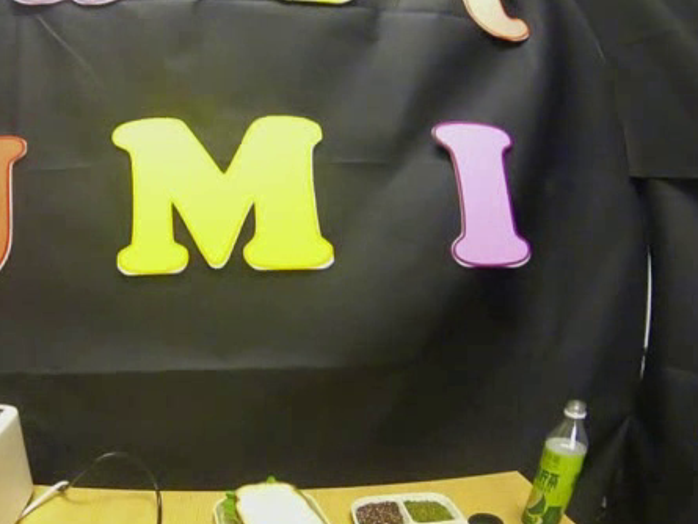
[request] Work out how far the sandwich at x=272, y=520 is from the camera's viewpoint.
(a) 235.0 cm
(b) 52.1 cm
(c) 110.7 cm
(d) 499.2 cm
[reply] (b)
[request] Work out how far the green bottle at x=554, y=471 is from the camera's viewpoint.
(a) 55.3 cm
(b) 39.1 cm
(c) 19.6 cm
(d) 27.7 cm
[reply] (a)
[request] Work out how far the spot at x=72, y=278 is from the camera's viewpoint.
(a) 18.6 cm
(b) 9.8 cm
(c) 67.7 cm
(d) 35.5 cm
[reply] (c)
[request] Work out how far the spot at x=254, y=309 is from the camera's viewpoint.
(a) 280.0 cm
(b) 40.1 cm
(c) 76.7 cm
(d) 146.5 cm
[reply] (c)
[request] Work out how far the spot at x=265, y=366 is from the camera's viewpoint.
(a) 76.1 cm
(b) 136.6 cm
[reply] (a)
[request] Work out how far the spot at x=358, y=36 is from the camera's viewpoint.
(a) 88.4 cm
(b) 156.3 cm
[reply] (a)
